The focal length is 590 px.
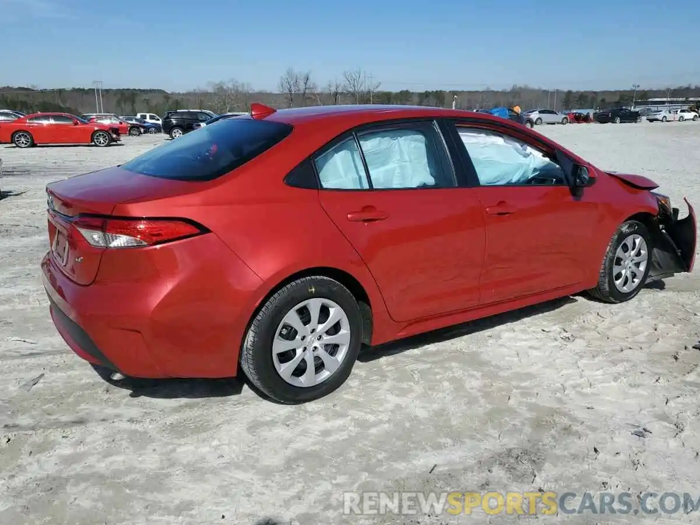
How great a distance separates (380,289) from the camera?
3446 millimetres

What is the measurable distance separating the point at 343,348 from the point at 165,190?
1.31 m

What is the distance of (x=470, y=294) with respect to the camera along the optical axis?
12.7 ft

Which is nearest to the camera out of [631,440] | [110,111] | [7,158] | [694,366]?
[631,440]

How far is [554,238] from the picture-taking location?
4.24m

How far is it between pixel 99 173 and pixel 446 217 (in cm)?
218

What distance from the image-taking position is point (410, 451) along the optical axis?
9.54 feet

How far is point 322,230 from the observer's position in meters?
3.17

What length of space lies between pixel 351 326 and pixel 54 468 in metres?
1.63

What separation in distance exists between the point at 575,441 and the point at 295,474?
4.72 feet

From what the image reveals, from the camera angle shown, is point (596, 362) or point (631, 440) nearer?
point (631, 440)

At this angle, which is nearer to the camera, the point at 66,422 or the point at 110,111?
the point at 66,422

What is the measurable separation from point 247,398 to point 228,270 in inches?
35.6

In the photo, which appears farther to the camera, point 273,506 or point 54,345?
point 54,345

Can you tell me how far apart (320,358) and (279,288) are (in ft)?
1.69

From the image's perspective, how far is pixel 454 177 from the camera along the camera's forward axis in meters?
3.76

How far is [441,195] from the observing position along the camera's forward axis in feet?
12.0

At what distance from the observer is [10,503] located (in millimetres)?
2497

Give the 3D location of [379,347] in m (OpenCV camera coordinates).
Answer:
(0.21, 0.60, 4.15)

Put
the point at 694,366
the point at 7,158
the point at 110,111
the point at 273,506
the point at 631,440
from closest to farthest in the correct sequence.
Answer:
the point at 273,506 → the point at 631,440 → the point at 694,366 → the point at 7,158 → the point at 110,111

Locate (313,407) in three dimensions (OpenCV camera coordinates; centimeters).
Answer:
(-20, 82, 332)

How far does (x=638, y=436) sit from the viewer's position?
9.98 feet

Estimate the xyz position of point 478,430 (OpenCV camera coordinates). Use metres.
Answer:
(0.68, 0.89, 3.10)
